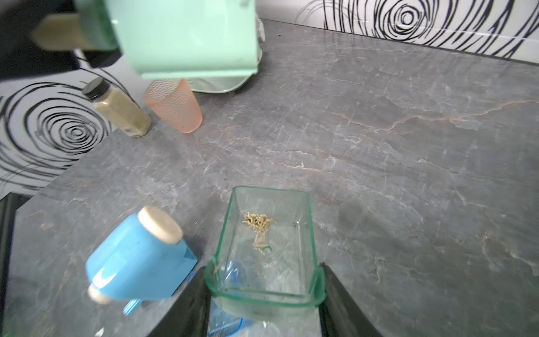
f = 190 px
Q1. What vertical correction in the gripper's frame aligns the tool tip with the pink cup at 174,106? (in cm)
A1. Up: 3.6 centimeters.

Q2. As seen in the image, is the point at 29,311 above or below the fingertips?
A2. Below.

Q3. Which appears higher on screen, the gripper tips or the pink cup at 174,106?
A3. The pink cup at 174,106.

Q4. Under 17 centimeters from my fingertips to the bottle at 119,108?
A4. no

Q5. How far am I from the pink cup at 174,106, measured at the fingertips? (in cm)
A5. Roughly 28.7 centimeters.

